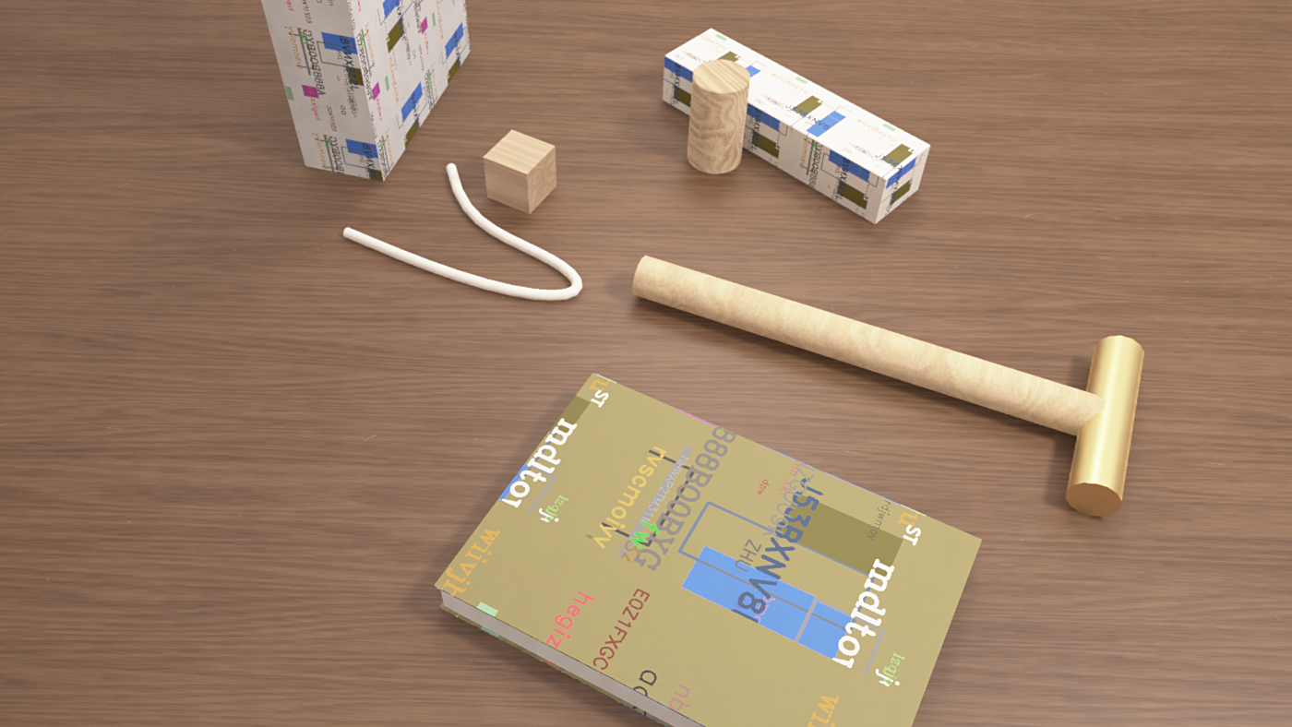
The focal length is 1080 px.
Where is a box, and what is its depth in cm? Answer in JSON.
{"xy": [809, 129], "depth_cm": 71.1}
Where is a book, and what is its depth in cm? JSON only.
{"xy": [710, 574], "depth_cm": 51.2}
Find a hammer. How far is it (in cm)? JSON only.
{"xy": [939, 371], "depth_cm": 59.9}
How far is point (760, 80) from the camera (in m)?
0.745
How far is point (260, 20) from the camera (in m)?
0.845
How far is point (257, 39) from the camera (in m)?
0.829
